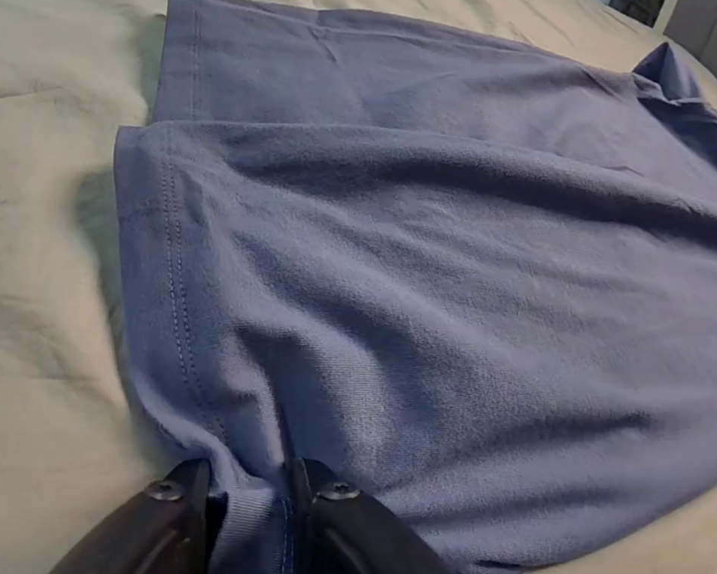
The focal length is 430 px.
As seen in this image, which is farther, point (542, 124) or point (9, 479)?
point (542, 124)

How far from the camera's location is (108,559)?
5.3 cm

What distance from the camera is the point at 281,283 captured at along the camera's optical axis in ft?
0.402

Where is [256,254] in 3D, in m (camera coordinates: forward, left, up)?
(0.124, 0.030, 0.010)

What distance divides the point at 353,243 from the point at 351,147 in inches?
1.58

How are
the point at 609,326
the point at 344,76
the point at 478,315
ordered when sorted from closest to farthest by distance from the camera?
the point at 478,315 < the point at 609,326 < the point at 344,76

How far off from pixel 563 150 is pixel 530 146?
2.9 cm

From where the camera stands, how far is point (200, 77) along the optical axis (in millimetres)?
175

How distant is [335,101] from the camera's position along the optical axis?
0.186 metres

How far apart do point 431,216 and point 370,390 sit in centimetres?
7.4

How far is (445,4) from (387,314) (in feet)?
1.240

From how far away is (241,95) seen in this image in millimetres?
172

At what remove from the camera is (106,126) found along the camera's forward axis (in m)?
0.151

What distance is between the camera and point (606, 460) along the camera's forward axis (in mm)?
130

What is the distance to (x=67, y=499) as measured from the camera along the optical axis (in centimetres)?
7.7

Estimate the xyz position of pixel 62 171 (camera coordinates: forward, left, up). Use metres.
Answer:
(0.132, 0.111, 0.046)

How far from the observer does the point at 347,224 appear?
0.145 meters

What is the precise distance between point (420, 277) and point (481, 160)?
0.210ft

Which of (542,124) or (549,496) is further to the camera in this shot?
(542,124)

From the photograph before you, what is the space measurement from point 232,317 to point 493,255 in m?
0.100

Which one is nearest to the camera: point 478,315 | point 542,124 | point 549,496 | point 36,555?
point 36,555

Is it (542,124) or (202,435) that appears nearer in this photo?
(202,435)

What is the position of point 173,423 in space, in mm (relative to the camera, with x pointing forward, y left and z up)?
(96, 44, -34)
